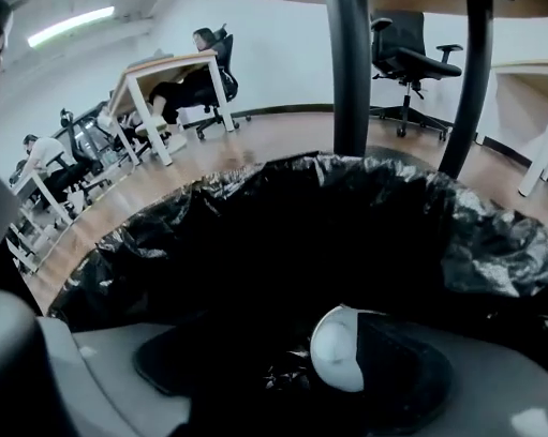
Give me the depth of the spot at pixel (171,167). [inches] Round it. 39 inches
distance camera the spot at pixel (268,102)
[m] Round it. 1.73 metres
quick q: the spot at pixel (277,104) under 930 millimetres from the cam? No
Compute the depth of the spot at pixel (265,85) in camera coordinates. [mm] 1593 millimetres
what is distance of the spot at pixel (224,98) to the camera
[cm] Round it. 121 centimetres
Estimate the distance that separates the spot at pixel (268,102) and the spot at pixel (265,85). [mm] 202 millimetres
